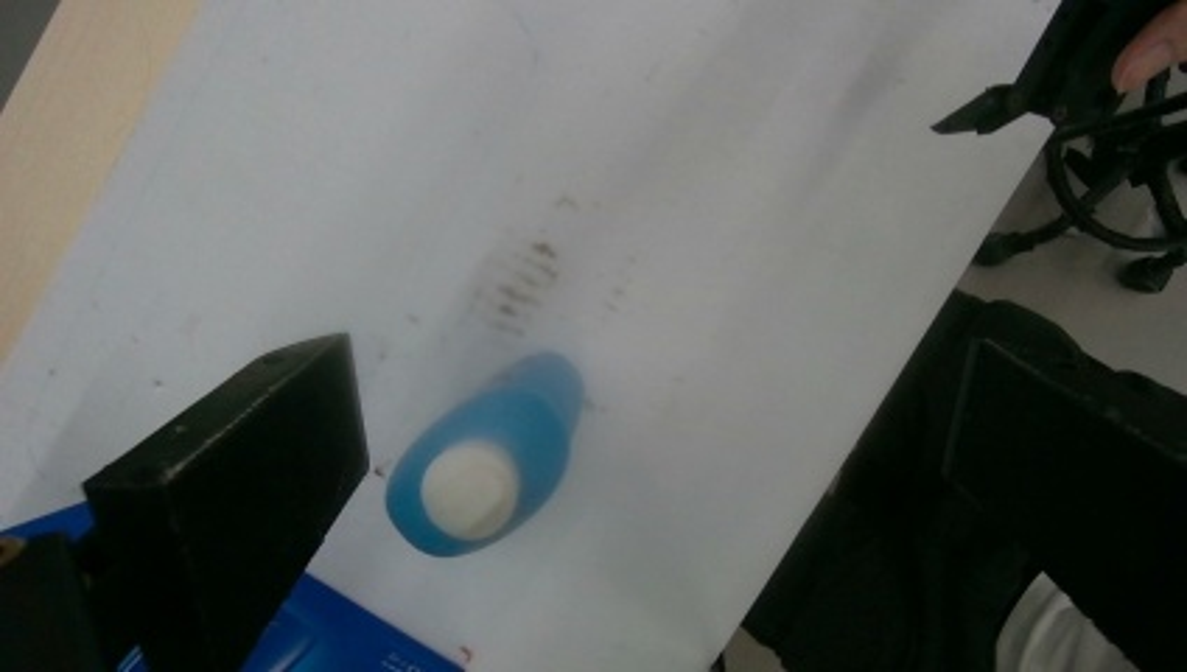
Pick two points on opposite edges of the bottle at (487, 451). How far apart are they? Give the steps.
Physical size ≈ 4.7 cm
Opposite edges: (456, 409), (531, 510)
Size in the image = √((531 − 456)² + (510 − 409)²) = 126 px
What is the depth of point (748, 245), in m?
0.389
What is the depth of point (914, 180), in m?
0.386
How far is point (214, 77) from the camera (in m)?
0.381
